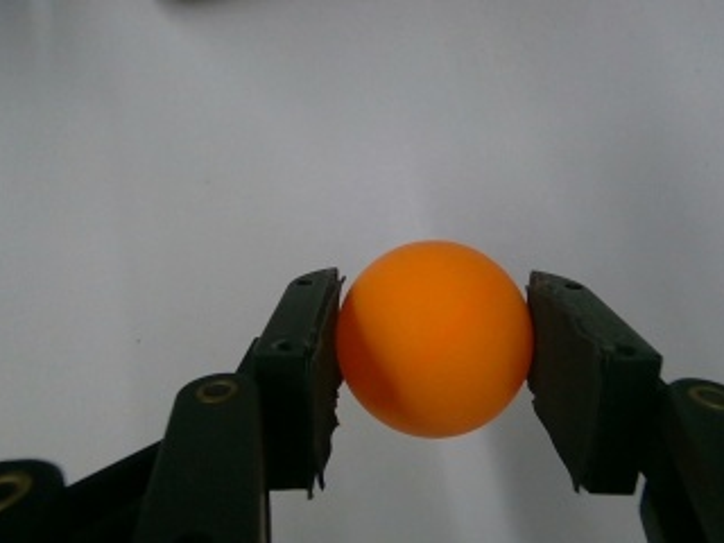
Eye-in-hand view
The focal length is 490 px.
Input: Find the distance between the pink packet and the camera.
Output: I don't see the pink packet anywhere in the frame.
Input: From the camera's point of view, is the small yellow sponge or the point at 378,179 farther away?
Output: The camera can't see the small yellow sponge from here.
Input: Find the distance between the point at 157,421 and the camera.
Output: Around 19.7 cm.
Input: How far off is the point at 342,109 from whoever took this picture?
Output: Close to 21.7 cm.
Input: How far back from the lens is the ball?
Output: 7.0 cm or so.
